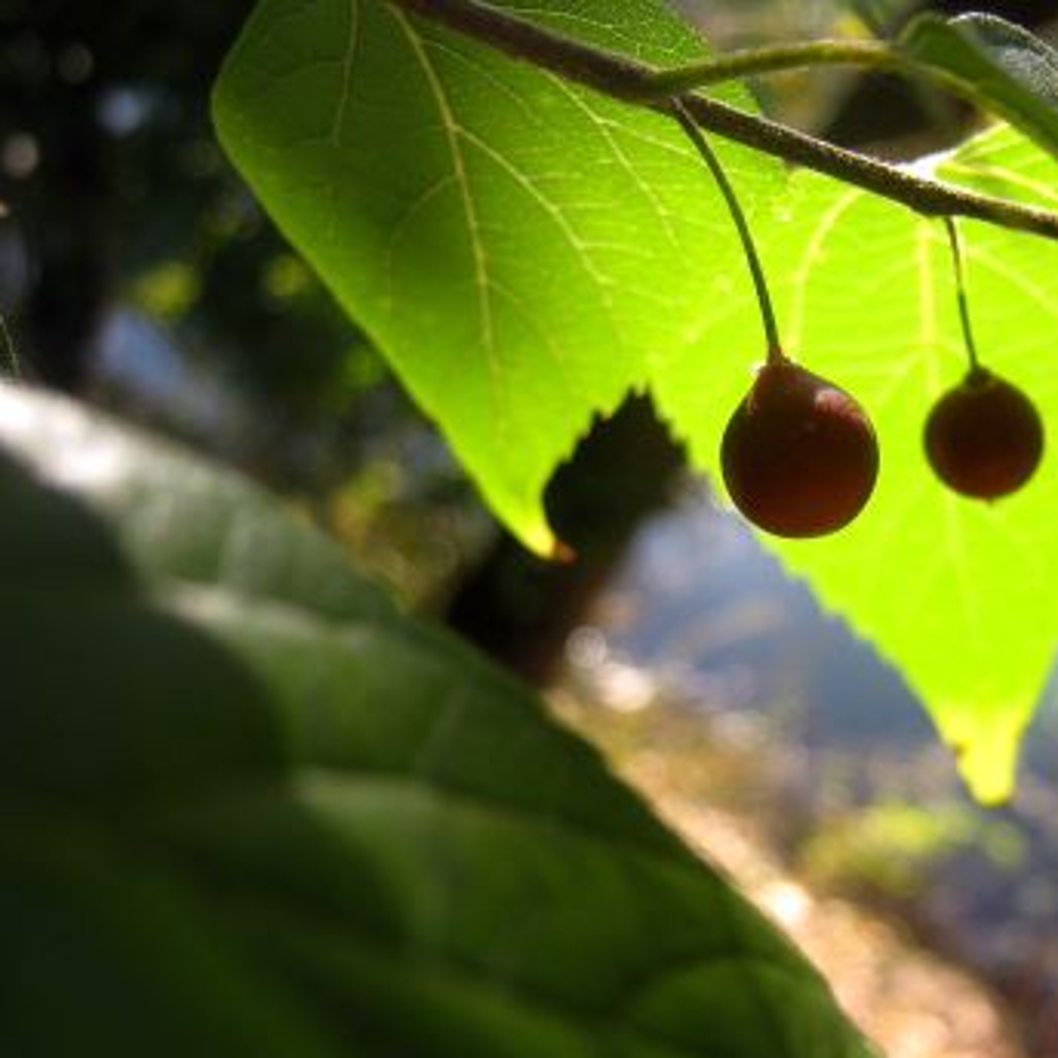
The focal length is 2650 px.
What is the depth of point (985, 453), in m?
0.135
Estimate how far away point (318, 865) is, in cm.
7.8
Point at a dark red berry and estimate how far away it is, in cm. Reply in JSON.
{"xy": [798, 453], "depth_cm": 12.2}
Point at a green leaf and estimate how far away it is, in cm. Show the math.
Pixel: (902, 364)
Edges: (902, 210), (1007, 788)
Apparent span = √((1007 - 902)² + (788 - 210)²) = 587 px
Physical span ≈ 3.4 cm
Depth = focal length · physical span / apparent span = 2650 · 3.4 / 587 = 15.3 cm
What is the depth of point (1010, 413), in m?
0.135
